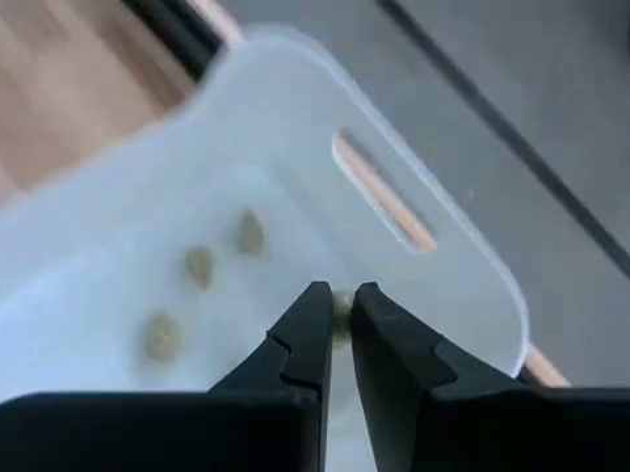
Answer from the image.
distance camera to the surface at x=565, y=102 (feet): 5.1
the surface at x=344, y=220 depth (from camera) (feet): 0.6
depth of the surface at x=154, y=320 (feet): 0.6
